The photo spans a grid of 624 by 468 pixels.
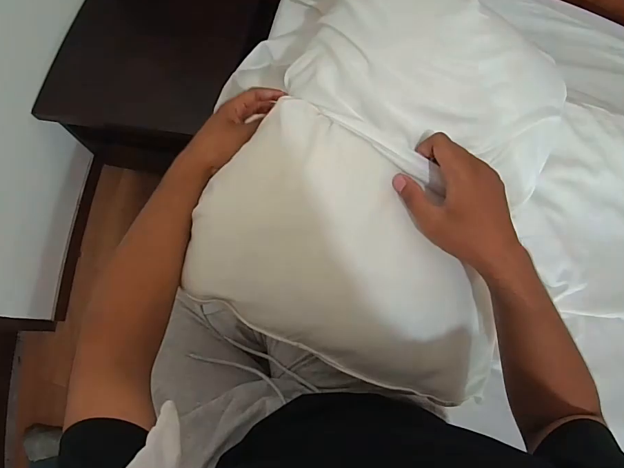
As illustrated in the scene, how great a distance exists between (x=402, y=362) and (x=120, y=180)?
1.19 m

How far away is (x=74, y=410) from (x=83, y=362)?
47 millimetres

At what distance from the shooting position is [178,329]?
0.60m

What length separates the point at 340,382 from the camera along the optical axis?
20.67 inches

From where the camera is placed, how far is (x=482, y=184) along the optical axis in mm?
360

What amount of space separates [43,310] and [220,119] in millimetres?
871

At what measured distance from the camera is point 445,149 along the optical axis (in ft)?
1.22

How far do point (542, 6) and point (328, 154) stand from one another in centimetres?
68.5

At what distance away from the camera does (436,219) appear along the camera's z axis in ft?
1.21

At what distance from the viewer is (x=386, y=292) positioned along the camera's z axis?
1.290 feet

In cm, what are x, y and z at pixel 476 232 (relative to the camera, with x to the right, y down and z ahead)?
(14.5, 0.0, 35.4)

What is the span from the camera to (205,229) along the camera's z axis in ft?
1.37

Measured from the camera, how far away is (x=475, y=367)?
45.1 cm

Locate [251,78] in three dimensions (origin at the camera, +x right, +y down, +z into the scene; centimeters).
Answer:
(-10.1, -26.6, 68.6)

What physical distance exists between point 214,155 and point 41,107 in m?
0.71

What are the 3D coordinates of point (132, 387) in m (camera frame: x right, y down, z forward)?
(-0.165, 0.145, 0.351)

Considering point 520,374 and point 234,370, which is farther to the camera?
point 234,370

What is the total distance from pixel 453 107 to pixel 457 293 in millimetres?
192

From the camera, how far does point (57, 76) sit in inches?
34.15
